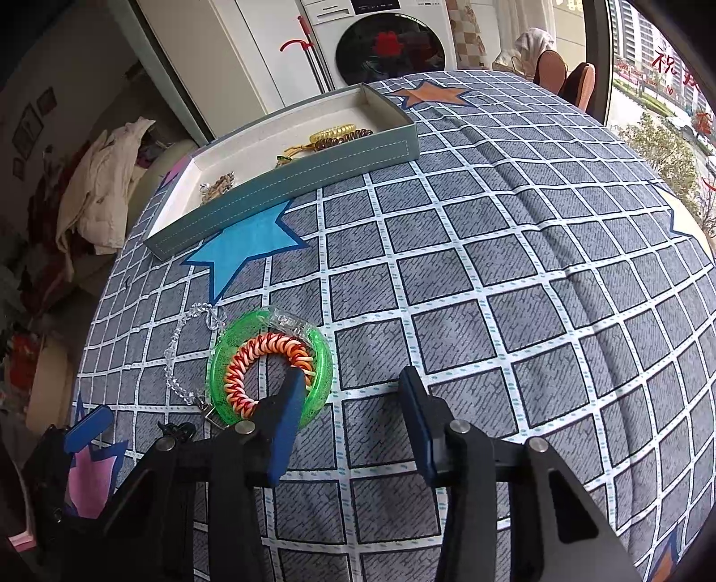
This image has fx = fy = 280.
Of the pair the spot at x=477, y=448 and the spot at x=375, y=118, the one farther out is the spot at x=375, y=118.
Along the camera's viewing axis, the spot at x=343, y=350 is 14.5 cm out.
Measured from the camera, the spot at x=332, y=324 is 15.5 cm away.
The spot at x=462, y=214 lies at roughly 17.2 cm from the camera.
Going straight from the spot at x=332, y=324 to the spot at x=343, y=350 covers 1.7 cm.
